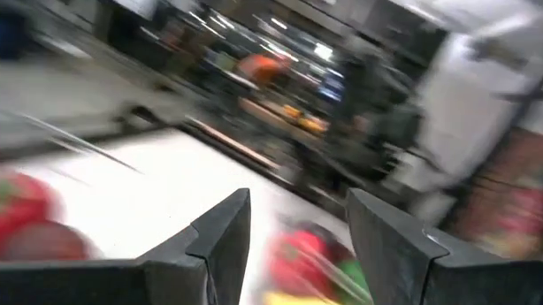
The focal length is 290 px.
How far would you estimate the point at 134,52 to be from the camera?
423.6cm

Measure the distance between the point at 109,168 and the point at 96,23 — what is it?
4.845 meters

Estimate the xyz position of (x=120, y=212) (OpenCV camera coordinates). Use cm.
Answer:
(-19.9, 7.9, 37.6)

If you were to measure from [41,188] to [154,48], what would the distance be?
4494mm

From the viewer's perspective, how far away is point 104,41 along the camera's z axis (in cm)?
425.6

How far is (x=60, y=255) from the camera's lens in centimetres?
20.6

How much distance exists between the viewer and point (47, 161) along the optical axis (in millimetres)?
395

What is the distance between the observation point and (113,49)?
168.16 inches

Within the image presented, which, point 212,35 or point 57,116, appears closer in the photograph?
point 57,116

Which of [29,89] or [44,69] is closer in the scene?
[29,89]

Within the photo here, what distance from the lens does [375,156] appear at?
51.6 cm

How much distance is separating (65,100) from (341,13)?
11.403ft

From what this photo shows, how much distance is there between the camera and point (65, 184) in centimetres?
37.2

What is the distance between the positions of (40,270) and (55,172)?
436mm

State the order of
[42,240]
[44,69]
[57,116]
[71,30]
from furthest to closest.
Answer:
[71,30]
[44,69]
[57,116]
[42,240]

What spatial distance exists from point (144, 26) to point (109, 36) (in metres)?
0.593

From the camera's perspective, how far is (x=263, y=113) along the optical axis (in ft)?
6.576

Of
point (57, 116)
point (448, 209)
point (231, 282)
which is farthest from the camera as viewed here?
point (57, 116)

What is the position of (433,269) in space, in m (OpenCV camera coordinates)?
(0.033, 0.024, 0.057)

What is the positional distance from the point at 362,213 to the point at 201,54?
172.15 inches

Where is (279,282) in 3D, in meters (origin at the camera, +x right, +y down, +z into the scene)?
(0.009, 0.156, 0.343)

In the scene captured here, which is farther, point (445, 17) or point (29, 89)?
point (445, 17)

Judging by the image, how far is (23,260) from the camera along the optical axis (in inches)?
7.74
